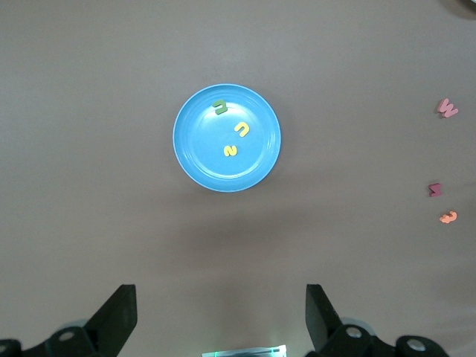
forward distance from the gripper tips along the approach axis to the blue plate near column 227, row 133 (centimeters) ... 39.0
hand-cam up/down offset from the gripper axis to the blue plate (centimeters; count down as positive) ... -11.9
